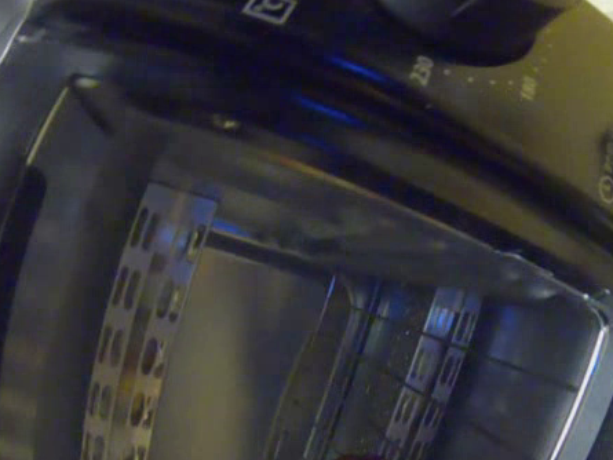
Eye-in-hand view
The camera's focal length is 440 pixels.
The black toaster oven at pixel [236, 238] lies at roughly 273 mm from the camera.
Pixel [460, 347] appears at a camera distance of 170 mm.
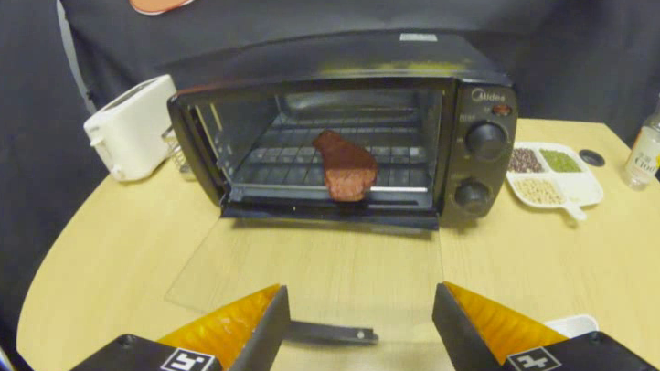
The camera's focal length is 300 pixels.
The black toaster oven at pixel [479, 158] lies at roughly 236 mm from the camera.
The white toaster at pixel [130, 128] appears at a camera distance of 457 mm.
